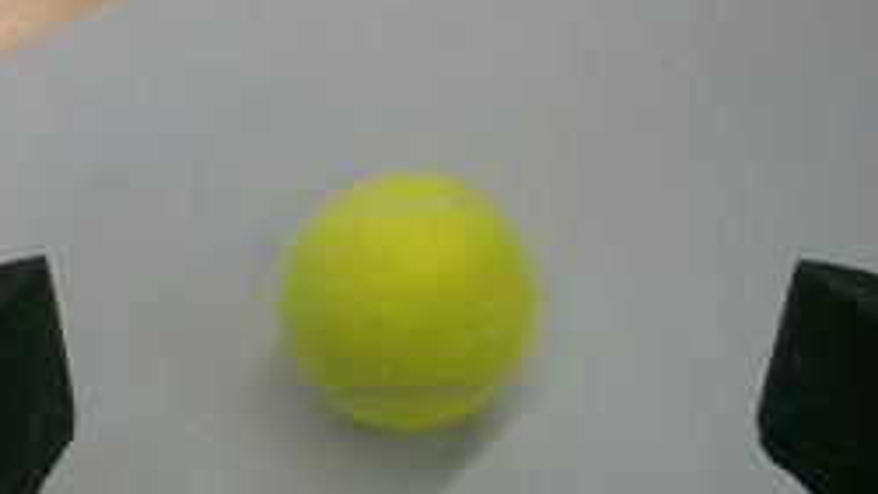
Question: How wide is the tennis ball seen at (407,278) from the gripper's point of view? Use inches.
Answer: 2.4

